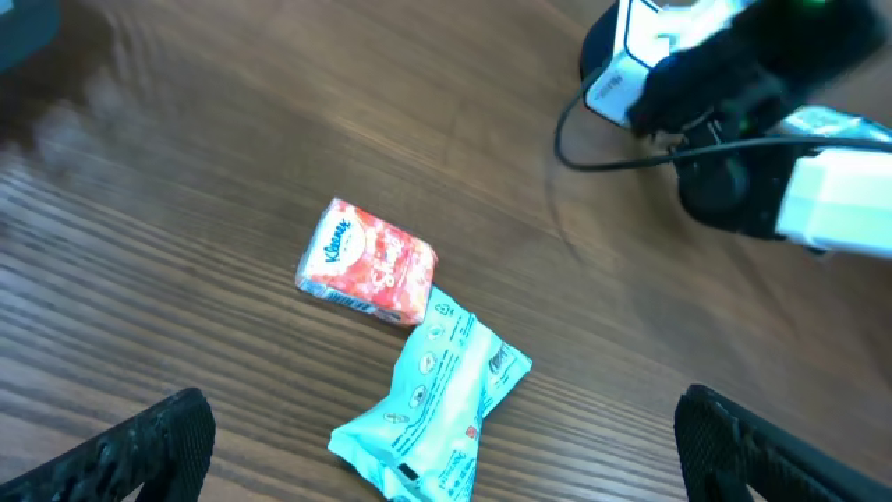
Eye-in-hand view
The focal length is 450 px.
The breadth of the package located at (367, 264) is about seventy-two millimetres.
The package located at (367, 264) lies at roughly two hundred fifty millimetres from the camera.
